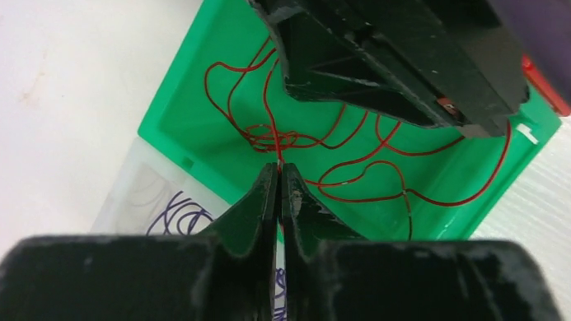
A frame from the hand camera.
the green plastic bin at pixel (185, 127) along-axis offset from the jaw tips: 47 mm
hand lateral shift for the green plastic bin: left 54 mm
